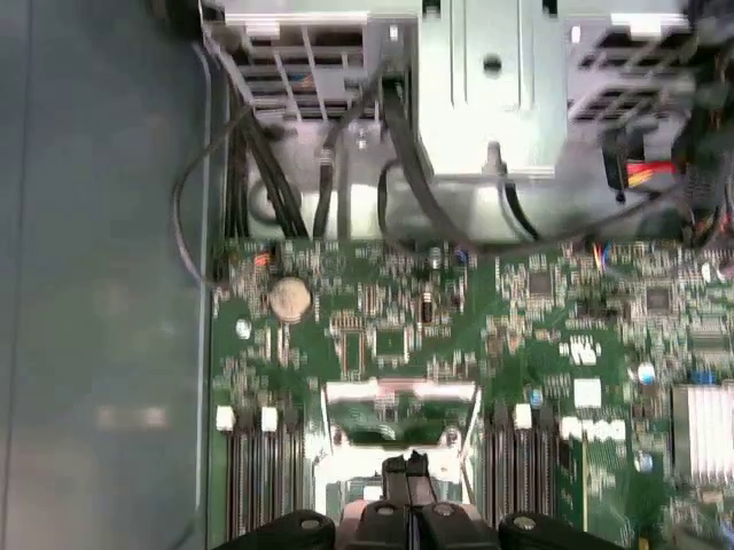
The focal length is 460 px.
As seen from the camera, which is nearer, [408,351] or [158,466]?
[158,466]

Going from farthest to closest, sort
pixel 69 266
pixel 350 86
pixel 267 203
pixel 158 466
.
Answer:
pixel 267 203 → pixel 350 86 → pixel 158 466 → pixel 69 266

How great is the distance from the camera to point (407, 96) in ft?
0.54

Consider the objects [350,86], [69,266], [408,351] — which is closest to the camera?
[69,266]

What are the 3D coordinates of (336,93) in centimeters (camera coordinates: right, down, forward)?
(-1.3, -8.5, 20.5)

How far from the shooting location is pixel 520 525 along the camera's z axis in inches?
3.61

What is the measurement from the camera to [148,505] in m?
0.17

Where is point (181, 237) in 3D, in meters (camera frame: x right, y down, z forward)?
(-0.075, -0.018, 0.186)

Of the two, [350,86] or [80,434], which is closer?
[80,434]

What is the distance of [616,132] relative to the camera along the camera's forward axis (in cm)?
24.1

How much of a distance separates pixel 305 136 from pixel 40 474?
0.19 metres

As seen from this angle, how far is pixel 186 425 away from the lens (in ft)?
0.66

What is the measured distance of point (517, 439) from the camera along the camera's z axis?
21.6cm

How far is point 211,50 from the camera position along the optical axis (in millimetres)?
176

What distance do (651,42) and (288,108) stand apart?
0.15 metres

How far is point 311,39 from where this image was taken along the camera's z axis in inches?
6.45

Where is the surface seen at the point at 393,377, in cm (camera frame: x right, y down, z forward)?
(1.4, 4.7, 22.2)

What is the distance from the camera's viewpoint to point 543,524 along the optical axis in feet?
0.30

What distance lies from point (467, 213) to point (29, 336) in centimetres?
19.4

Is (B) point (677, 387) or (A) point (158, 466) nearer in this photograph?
(A) point (158, 466)

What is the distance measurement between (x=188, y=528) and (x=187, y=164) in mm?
163

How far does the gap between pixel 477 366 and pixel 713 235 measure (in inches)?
5.02

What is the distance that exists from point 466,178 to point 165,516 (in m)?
0.17
